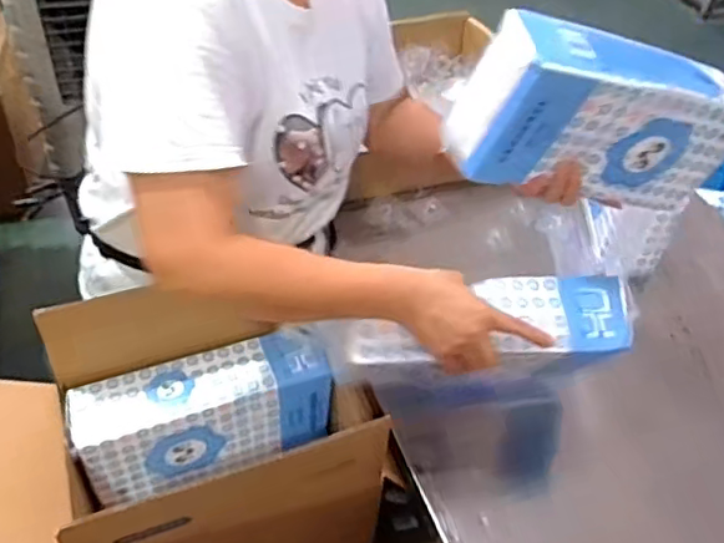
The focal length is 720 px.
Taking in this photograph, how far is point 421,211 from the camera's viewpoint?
1.299 m

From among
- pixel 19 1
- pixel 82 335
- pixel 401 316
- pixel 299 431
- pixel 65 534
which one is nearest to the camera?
pixel 65 534

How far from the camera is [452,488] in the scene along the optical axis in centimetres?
96.1

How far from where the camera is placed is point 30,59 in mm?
1844

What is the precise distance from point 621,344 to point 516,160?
0.822 ft

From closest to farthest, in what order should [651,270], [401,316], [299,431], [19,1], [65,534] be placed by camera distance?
[65,534] < [401,316] < [299,431] < [651,270] < [19,1]

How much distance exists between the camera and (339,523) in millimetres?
924

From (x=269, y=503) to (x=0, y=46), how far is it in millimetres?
2150

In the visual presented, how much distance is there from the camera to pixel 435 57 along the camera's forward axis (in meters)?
1.635

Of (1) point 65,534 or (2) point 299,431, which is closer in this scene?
(1) point 65,534

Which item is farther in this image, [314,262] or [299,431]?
[299,431]

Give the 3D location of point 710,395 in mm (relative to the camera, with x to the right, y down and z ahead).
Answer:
(517, 184, 1073)

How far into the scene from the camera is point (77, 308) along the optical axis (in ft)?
2.961

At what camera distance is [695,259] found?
1107 millimetres

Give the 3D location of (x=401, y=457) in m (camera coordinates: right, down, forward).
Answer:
(0.050, 0.235, 0.913)

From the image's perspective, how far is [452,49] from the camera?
1700mm

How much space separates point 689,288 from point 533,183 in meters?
0.439

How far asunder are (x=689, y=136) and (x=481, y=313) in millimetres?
328

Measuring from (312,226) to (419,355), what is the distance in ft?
0.876

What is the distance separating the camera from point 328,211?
96.5 centimetres

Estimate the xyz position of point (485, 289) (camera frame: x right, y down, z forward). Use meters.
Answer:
(0.137, 0.020, 0.802)

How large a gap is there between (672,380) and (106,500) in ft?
2.794
